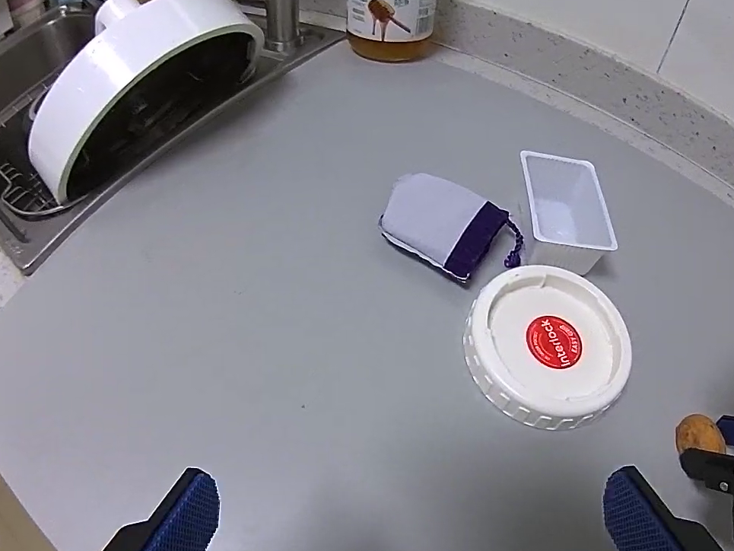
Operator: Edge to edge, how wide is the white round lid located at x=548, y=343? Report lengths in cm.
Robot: 9.2 centimetres.
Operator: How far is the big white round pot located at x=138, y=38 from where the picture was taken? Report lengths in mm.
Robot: 218 millimetres.
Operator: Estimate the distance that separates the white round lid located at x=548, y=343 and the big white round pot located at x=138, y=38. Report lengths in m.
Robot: 0.323 metres.
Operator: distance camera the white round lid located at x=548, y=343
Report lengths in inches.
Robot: 9.7 inches.
